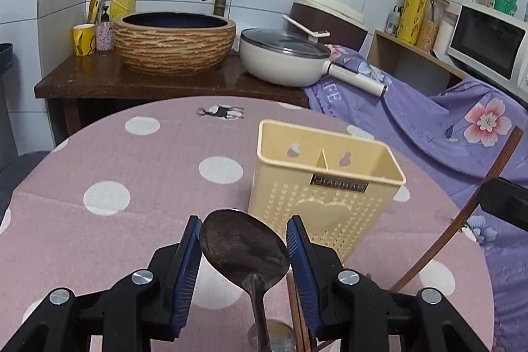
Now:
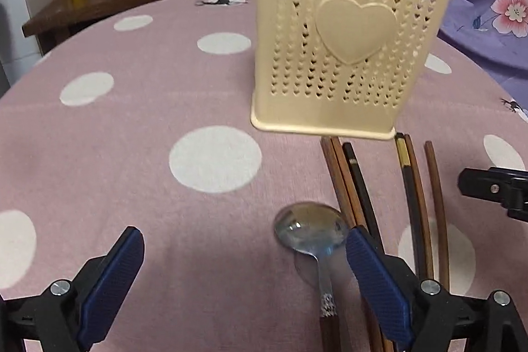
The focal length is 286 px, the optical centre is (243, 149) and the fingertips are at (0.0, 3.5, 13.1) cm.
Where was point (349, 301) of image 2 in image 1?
out of view
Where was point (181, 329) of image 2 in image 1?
out of view
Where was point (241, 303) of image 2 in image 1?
out of view
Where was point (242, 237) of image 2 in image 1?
[227, 338]
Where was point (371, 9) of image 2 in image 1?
[332, 206]
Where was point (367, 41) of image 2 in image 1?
[327, 221]
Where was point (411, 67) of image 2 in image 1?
[357, 234]
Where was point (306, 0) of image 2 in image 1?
[288, 200]
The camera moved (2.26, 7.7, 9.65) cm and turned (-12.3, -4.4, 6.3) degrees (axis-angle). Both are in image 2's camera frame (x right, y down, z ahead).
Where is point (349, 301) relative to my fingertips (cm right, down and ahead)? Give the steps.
Match in image 1: out of view, so can't triangulate
Depth ≈ 14.0 cm
Right of the camera ≈ 6.1 cm
Down from the camera ≈ 8.8 cm
Offset = (right, down, depth) − fingertips = (6.1, 8.8, 14.0) − (0.0, 3.5, 13.1) = (6.1, 5.3, 0.9) cm
Between the fingers? no
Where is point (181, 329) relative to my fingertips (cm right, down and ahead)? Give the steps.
Match in image 1: out of view, so can't triangulate
Depth ≈ 13.0 cm
Right of the camera ≈ -3.4 cm
Down from the camera ≈ 9.7 cm
Offset = (right, down, depth) − fingertips = (-3.4, 9.7, 13.0) − (0.0, 3.5, 13.1) = (-3.4, 6.2, -0.1) cm
Between the fingers? no
